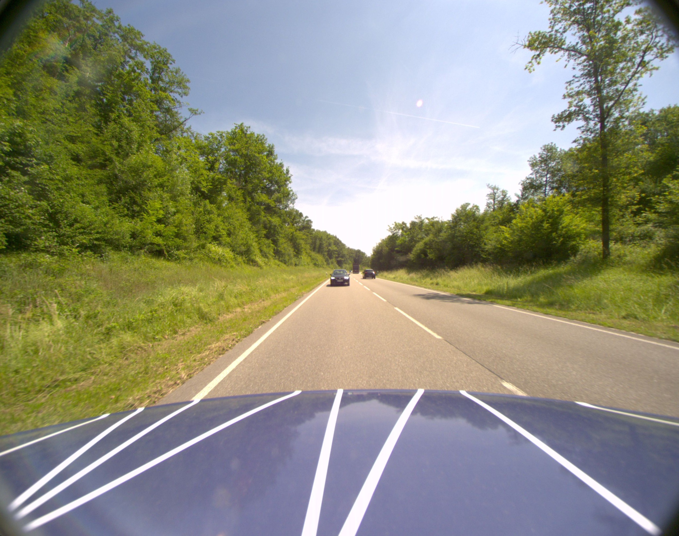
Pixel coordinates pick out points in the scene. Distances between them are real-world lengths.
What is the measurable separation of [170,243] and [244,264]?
10.3 m

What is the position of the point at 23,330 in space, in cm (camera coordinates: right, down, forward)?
(-676, 128, 507)

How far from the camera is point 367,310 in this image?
943 cm

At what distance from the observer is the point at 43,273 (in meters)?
7.04

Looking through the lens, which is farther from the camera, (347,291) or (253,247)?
(253,247)

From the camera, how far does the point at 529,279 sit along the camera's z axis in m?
14.2

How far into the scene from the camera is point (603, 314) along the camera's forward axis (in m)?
7.79

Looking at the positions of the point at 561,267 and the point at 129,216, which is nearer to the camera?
the point at 129,216

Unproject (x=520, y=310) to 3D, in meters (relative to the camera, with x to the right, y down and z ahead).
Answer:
(6.62, 1.45, 8.79)

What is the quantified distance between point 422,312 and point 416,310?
34cm

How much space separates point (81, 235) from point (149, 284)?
2.66m

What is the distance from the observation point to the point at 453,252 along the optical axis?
26.3m

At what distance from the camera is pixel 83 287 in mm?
7248

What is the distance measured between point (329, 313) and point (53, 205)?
10.3 metres

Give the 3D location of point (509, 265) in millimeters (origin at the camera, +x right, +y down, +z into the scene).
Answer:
(14104, -461, 19981)

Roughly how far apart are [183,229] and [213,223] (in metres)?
8.20

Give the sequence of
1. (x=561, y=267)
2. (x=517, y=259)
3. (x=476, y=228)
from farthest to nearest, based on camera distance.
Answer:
(x=476, y=228) → (x=517, y=259) → (x=561, y=267)

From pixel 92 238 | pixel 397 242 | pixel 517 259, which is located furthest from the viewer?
pixel 397 242

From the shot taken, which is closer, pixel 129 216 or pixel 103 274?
pixel 103 274

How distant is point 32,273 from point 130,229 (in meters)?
5.76

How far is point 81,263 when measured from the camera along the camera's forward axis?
843 centimetres

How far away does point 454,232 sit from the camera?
2619cm

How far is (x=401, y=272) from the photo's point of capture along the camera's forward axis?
39.0 m
